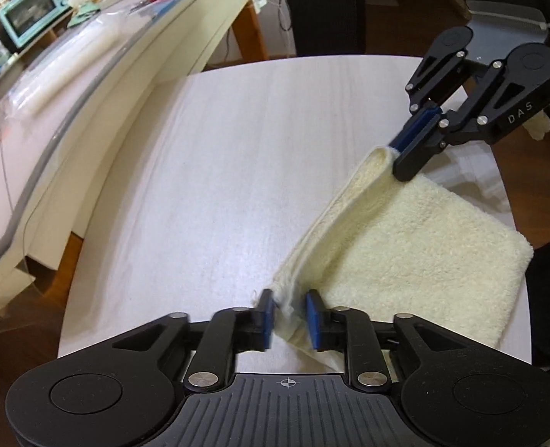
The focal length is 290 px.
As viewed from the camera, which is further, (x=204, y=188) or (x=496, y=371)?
(x=204, y=188)

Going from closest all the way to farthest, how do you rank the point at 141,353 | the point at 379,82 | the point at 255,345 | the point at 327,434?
the point at 327,434 < the point at 141,353 < the point at 255,345 < the point at 379,82

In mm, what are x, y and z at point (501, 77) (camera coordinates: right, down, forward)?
(146, -96, 125)

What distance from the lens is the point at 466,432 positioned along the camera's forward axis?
0.036 meters

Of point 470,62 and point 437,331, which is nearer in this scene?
point 437,331

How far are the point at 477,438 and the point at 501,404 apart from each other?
13mm

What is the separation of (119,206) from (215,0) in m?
0.435

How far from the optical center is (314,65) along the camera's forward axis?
0.915ft

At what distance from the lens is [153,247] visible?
0.205m

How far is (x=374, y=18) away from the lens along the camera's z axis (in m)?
1.598

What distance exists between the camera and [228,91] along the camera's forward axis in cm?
28.3

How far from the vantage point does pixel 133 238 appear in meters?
0.214

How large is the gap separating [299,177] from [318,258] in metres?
0.066

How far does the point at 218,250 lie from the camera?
0.193 metres

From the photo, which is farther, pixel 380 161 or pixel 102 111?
pixel 102 111

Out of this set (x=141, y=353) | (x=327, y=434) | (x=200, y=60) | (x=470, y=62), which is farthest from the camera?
(x=200, y=60)

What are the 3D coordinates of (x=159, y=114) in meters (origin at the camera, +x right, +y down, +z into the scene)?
(-0.131, -0.123, 0.291)

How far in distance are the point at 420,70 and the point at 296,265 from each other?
18.0cm

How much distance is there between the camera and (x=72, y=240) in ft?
0.686

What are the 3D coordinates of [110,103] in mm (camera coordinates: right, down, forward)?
(-158, -115, 226)

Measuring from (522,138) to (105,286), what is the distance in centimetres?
153.9

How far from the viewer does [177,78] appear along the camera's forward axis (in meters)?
0.325

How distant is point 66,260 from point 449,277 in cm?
29.1
